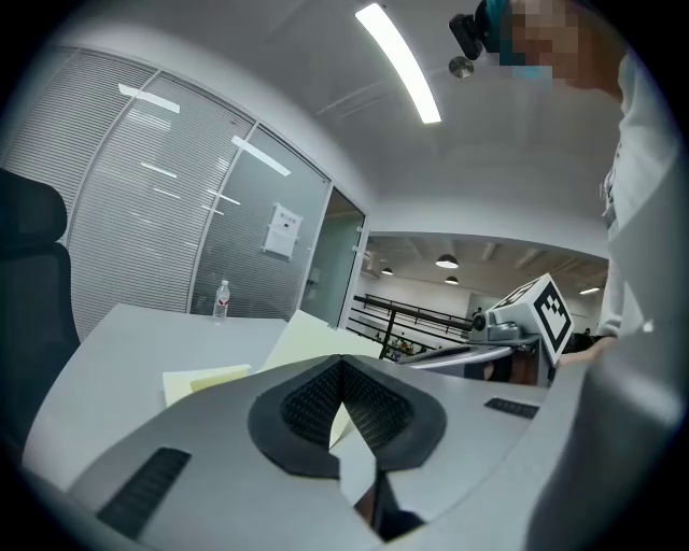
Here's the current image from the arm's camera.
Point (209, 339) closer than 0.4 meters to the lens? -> No.
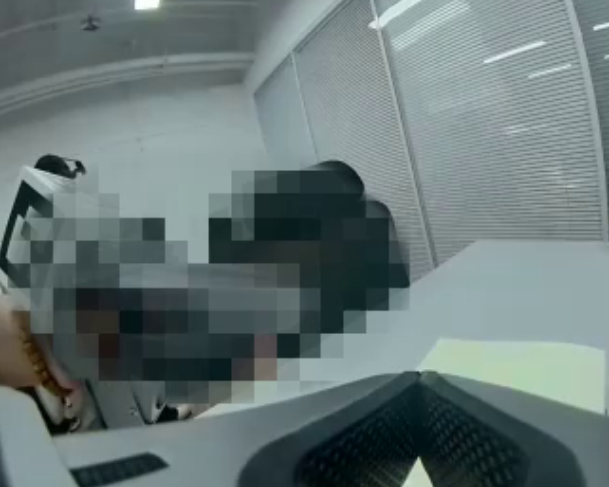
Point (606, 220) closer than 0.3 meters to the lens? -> No.
